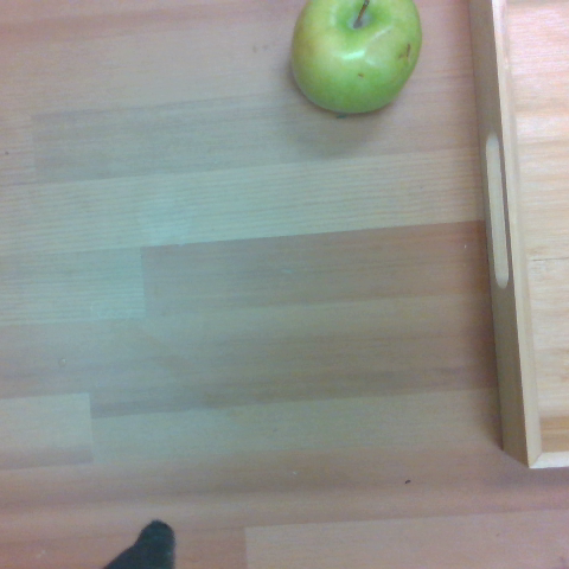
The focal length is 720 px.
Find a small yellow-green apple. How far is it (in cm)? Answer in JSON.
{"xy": [356, 53], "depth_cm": 33.0}
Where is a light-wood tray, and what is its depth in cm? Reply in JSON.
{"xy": [522, 237], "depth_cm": 32.9}
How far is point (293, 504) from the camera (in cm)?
36.5
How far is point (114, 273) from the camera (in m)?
0.37
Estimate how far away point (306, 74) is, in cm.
34.4
